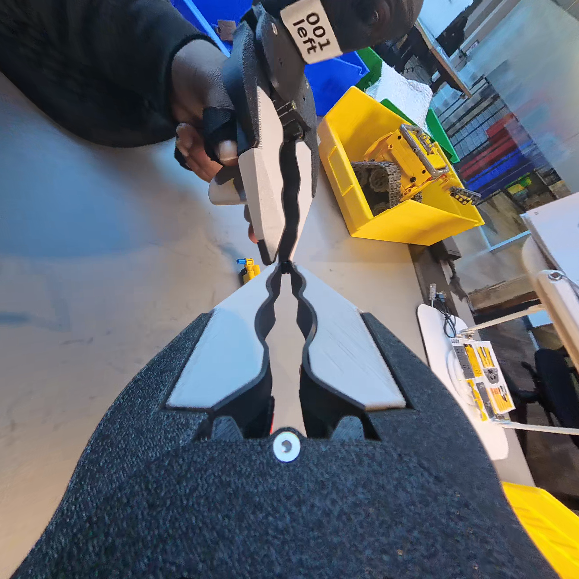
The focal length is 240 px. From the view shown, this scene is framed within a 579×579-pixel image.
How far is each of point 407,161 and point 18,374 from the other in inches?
18.95

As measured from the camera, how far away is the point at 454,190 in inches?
16.30

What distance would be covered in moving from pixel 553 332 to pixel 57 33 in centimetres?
448.9

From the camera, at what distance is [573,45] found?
3.219 metres

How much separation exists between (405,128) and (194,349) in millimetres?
439

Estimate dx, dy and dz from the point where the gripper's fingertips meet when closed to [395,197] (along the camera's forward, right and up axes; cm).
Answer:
(23.7, 17.0, 13.3)

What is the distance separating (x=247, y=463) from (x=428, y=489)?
0.035 m

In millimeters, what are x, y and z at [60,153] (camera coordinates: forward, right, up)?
(203, -191, 114)

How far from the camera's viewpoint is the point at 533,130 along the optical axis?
11.231 feet

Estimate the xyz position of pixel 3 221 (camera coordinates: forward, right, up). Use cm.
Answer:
(16.6, -19.6, 4.7)

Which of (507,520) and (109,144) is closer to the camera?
(507,520)

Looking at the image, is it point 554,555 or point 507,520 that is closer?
point 507,520

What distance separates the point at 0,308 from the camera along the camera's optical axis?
0.149 metres

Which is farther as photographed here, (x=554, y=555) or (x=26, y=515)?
(x=554, y=555)

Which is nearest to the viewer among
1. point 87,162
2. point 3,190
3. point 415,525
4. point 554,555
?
point 415,525

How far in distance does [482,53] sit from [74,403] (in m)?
6.731

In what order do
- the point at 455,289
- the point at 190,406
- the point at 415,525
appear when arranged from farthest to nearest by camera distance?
the point at 455,289
the point at 190,406
the point at 415,525

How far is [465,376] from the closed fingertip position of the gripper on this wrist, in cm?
39.4

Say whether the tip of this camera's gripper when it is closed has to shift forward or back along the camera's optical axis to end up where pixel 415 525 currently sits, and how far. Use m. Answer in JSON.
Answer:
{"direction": "back", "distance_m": 0.111}

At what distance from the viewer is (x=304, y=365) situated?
75mm

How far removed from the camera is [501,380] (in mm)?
475

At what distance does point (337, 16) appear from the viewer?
0.148m

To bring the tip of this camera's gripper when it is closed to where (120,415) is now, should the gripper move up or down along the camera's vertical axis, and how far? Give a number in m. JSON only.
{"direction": "down", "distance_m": 0.046}

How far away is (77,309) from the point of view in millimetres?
168

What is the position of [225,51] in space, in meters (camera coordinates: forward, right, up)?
(0.303, -0.080, 0.297)

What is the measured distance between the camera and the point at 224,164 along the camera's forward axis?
157 mm

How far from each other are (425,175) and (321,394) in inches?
16.14
